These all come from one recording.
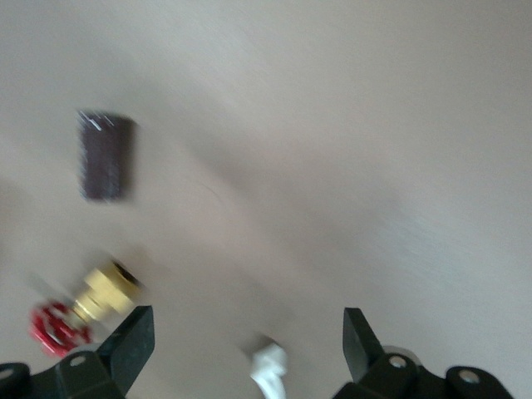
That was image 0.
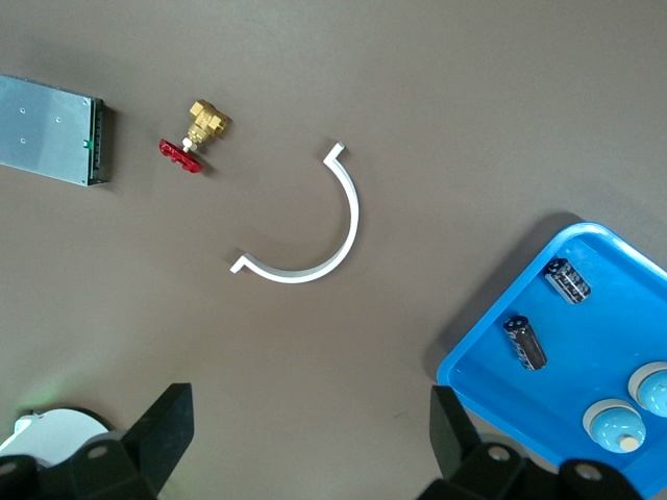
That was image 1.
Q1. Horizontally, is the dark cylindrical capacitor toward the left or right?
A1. right

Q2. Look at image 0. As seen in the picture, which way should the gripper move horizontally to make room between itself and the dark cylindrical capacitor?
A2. right

